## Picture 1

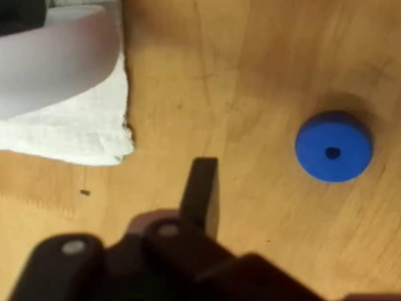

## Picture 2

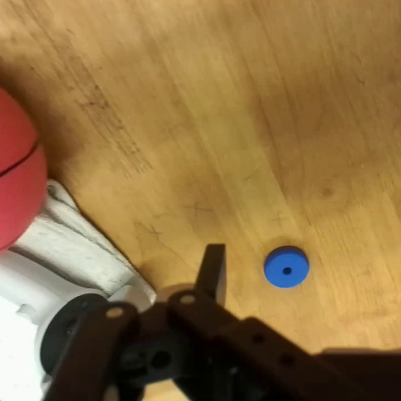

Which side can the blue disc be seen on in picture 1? right
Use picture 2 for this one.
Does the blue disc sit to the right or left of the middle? right
